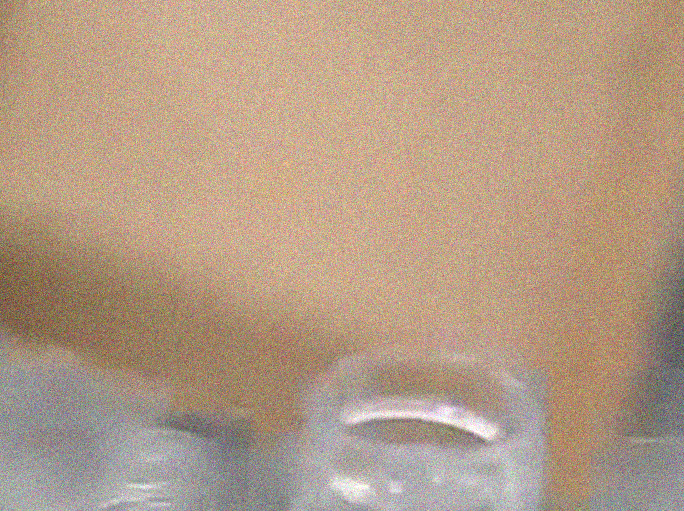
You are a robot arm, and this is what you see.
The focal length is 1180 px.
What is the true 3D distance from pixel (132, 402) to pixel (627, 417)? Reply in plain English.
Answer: The vector from pixel (132, 402) to pixel (627, 417) has a length of 11.2cm.
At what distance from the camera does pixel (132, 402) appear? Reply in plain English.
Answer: From the lens, pixel (132, 402) is about 25.5cm away.
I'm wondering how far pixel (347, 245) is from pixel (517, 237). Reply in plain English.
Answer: In the real scene, pixel (517, 237) and pixel (347, 245) are separated by 4.1cm, point to point.
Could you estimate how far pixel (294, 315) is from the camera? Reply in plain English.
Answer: The camera depth at pixel (294, 315) is 27.6cm.
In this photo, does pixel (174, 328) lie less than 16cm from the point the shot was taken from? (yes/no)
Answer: no
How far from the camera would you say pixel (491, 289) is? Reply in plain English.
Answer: The estimated depth of pixel (491, 289) from the camera is 28.0cm.
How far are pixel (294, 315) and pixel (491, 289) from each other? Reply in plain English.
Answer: The vector from pixel (294, 315) to pixel (491, 289) has a length of 4.7cm.
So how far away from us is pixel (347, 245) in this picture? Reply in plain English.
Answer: Seen from the camera, pixel (347, 245) lies at a depth of 28.1cm.
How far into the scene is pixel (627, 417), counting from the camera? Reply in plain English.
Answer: The distance between the lens and pixel (627, 417) is 26.8cm.
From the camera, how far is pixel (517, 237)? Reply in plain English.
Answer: From where the picture was taken, pixel (517, 237) is about 28.3cm away.
